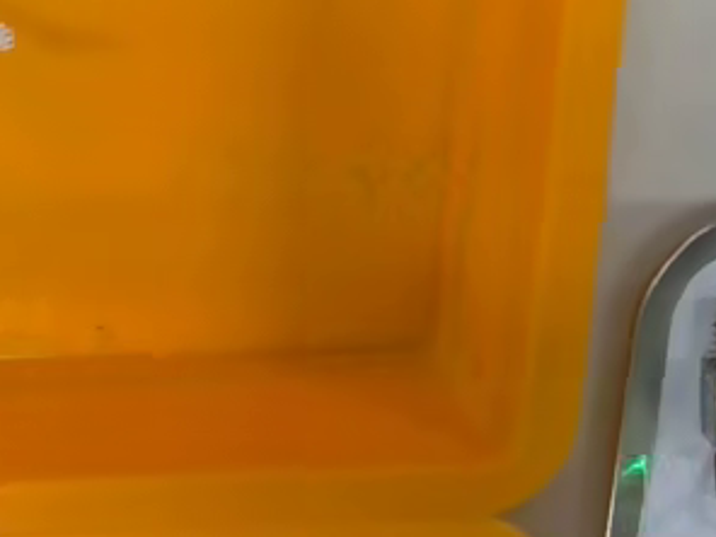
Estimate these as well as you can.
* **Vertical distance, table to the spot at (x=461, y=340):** 1.5cm
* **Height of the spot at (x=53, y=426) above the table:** 3.6cm
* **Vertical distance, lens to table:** 28.3cm
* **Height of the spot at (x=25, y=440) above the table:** 4.2cm
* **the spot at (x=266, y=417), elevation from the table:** 3.6cm
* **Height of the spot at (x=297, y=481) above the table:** 6.5cm
